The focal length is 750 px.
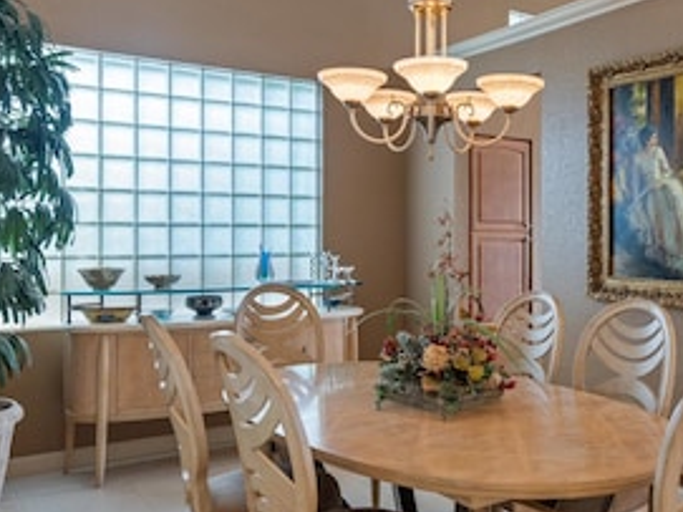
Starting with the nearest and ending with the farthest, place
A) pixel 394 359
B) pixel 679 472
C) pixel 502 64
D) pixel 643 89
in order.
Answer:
1. pixel 679 472
2. pixel 394 359
3. pixel 643 89
4. pixel 502 64

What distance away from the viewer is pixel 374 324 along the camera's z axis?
5403mm

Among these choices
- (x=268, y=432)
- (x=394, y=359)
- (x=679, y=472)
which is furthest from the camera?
(x=394, y=359)

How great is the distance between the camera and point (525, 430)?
2.12 m

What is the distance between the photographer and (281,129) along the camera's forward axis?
5.13 m

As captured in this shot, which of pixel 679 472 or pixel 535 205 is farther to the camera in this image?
pixel 535 205

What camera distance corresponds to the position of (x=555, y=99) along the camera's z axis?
4.12m

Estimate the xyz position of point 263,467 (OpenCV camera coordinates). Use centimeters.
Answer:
(-17, 51, 188)

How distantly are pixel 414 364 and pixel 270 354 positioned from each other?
1275 millimetres

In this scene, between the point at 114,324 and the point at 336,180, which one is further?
the point at 336,180

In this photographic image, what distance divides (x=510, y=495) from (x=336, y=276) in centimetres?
341

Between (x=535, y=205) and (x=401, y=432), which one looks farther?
(x=535, y=205)

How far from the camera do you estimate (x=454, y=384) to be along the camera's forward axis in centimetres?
230

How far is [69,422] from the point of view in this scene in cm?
425

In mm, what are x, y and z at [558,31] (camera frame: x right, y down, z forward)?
(1238, -1268, 4100)

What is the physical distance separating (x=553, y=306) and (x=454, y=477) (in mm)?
1548

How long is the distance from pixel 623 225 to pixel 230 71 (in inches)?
104

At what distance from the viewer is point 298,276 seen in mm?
5134

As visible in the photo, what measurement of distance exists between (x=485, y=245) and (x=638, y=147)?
65.3 inches

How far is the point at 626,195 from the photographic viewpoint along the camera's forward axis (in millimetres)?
3687

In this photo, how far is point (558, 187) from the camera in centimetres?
416

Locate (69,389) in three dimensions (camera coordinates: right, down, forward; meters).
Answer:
(-1.37, 0.69, 4.21)

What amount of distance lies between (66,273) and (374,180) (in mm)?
2044
